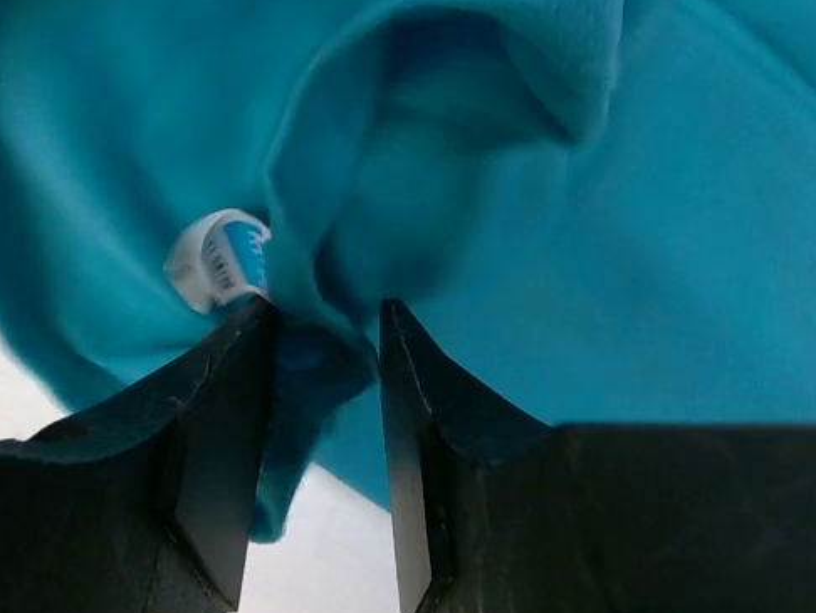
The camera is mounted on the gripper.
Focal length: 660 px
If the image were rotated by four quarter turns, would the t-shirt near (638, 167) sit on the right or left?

right

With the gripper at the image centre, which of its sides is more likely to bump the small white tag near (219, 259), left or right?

left

